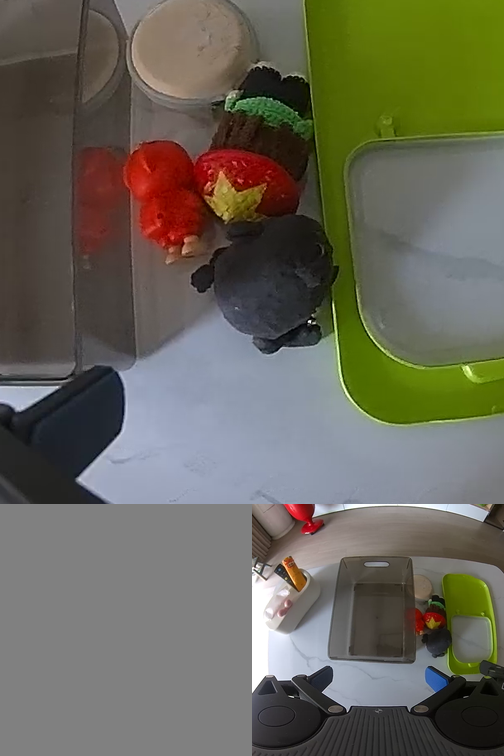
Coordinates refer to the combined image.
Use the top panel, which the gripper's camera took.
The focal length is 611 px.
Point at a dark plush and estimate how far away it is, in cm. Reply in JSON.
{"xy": [275, 284], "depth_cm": 39.3}
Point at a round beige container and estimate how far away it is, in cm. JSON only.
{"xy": [193, 48], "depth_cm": 45.9}
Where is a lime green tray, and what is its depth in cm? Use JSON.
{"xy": [444, 44], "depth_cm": 51.0}
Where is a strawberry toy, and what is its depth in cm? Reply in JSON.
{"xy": [247, 177], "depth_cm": 41.2}
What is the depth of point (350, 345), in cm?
44.0
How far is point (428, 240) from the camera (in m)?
0.47
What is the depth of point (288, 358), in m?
0.44
